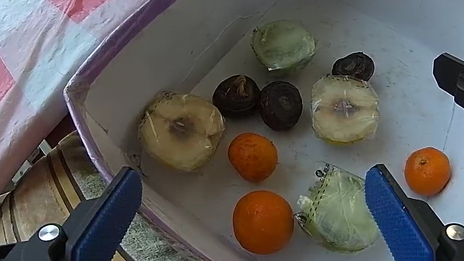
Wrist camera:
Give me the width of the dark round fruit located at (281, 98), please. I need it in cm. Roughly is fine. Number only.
4

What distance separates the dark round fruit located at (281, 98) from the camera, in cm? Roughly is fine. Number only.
25

